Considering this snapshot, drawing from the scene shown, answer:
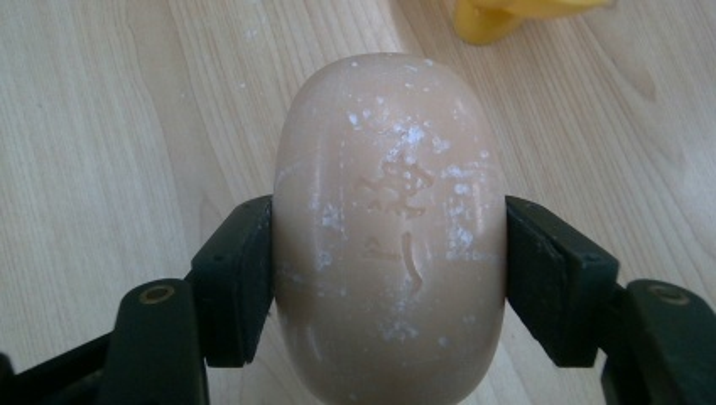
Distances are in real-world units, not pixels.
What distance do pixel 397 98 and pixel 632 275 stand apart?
0.159m

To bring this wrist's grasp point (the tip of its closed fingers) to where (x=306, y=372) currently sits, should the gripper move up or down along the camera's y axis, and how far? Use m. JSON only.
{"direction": "down", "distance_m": 0.032}

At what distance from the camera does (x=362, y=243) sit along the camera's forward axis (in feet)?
0.252

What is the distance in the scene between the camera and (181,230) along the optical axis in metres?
0.172

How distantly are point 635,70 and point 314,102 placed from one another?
0.182 meters

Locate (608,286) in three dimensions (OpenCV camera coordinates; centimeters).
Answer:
(4.6, 1.5, 6.7)

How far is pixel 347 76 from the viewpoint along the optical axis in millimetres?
84

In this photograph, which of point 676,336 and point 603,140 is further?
point 603,140

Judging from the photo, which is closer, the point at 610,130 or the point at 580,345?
the point at 580,345

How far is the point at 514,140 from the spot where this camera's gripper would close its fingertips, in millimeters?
100

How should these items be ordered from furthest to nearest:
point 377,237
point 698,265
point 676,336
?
1. point 698,265
2. point 377,237
3. point 676,336

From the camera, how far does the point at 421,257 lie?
0.252ft

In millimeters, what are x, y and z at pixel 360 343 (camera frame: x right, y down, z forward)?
(1, 29, 76)

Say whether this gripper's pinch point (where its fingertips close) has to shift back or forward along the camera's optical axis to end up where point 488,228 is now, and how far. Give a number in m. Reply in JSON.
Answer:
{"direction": "back", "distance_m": 0.030}

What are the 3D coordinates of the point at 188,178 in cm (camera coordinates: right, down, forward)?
(-8.1, -1.1, 17.4)

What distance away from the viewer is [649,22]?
18.4 cm

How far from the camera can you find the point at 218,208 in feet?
0.568

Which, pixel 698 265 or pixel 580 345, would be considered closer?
pixel 580 345

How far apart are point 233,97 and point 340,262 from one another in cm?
13.3

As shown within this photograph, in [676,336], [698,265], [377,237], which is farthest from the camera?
[698,265]

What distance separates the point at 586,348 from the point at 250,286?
6.7 cm

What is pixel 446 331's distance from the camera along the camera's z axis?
0.076m

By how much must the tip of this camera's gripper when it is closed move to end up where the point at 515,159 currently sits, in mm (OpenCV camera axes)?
(67, -27, 63)

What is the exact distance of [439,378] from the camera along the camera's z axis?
0.077 meters

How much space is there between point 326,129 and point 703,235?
195 mm

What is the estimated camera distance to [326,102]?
8.3 cm

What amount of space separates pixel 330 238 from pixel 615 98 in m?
0.177
